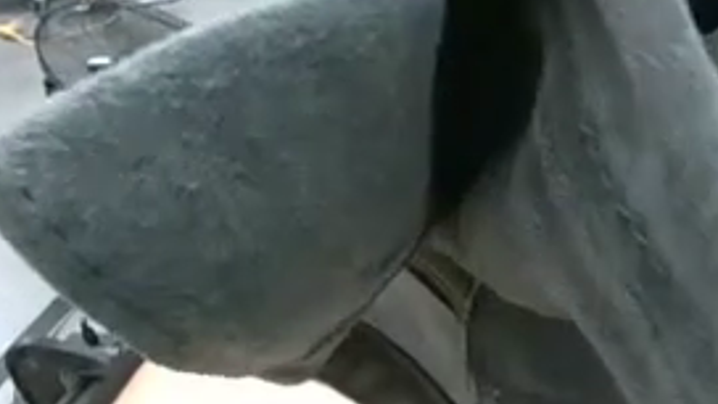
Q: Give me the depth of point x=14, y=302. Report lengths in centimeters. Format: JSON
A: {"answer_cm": 247.0}
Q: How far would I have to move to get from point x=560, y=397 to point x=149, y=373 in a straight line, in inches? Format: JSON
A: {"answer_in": 22.4}
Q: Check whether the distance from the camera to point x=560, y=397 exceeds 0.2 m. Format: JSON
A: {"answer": false}
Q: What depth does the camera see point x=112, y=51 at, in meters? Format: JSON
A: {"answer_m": 2.678}
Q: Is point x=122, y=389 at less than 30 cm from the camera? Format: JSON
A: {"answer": false}
